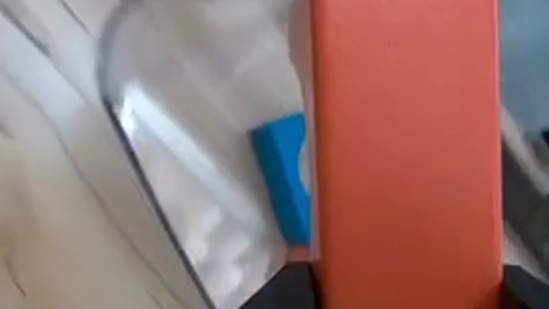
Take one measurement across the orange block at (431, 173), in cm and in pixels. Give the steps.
True size ~ 2.9 cm
Edge pixels: (313, 177), (500, 171)
Size in the image = sqrt((500 - 313)**2 + (177 - 171)**2) = 187 px
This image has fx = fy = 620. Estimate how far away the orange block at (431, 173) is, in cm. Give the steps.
Distance from the camera = focal length * true size / size in the image = 620 * 2.9 / 187 = 9.6 cm
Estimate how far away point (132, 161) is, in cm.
29.1
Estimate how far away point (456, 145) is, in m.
0.09
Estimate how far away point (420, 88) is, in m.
0.09
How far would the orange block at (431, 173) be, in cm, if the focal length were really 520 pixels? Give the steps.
Distance from the camera = focal length * true size / size in the image = 520 * 2.9 / 187 = 8.1 cm
